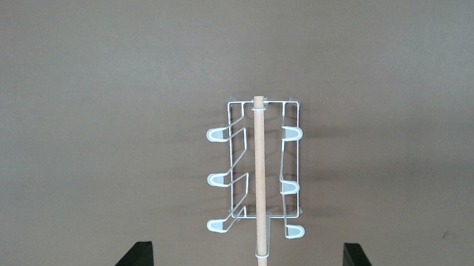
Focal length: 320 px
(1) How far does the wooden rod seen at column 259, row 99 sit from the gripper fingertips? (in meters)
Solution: 0.295
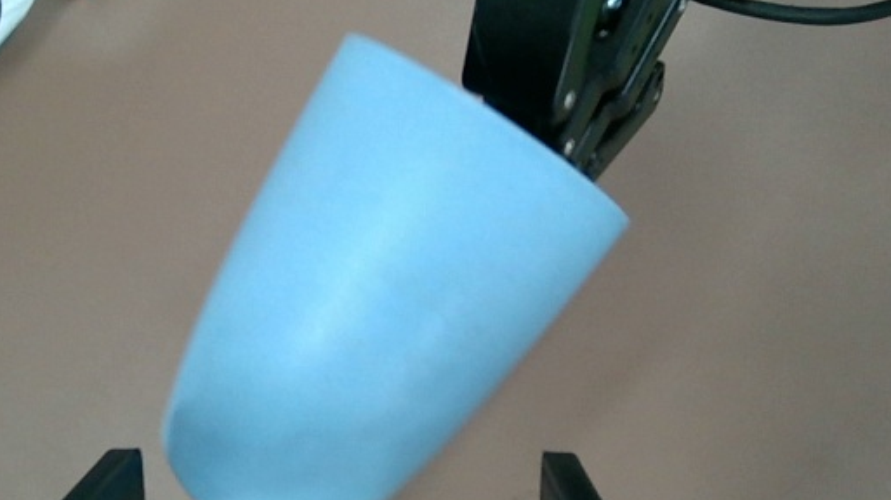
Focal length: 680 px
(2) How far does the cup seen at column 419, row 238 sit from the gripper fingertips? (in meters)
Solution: 0.066
